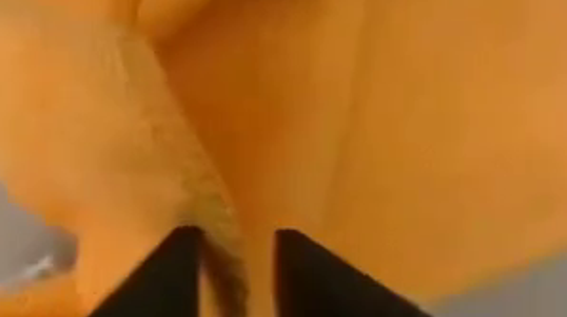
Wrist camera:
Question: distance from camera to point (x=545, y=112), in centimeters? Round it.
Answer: About 16 cm

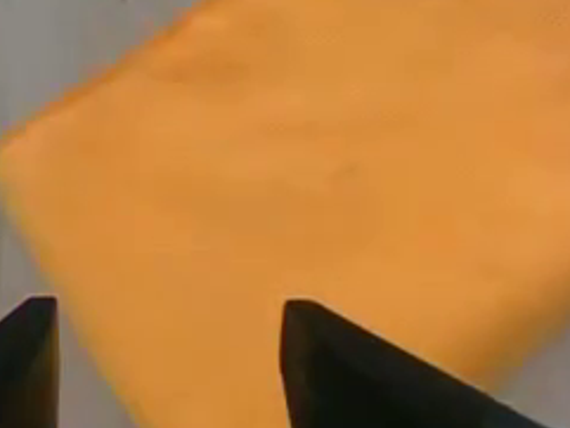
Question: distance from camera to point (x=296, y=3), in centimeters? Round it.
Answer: About 26 cm

